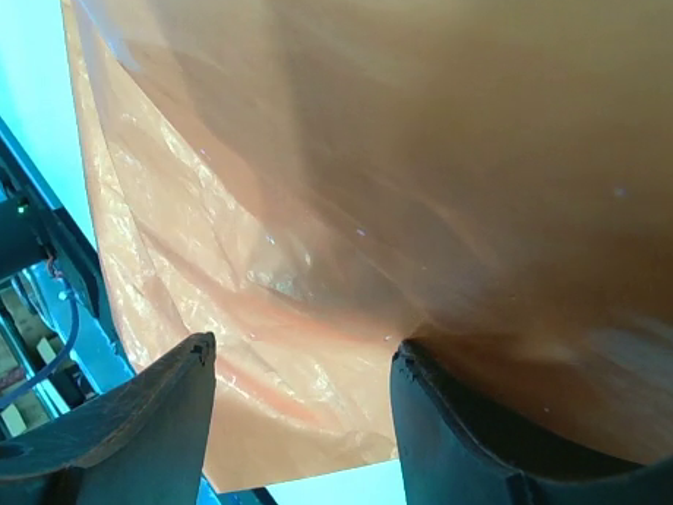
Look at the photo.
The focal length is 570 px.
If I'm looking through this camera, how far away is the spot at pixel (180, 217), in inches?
7.6 inches.
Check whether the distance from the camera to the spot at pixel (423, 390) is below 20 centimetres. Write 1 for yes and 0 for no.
1
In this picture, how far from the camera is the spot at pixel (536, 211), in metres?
0.097 metres.
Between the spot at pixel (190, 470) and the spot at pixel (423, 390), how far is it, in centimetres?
5.3 centimetres.
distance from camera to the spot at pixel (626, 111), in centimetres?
7.8 centimetres.
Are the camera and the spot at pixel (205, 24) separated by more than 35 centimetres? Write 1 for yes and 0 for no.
0
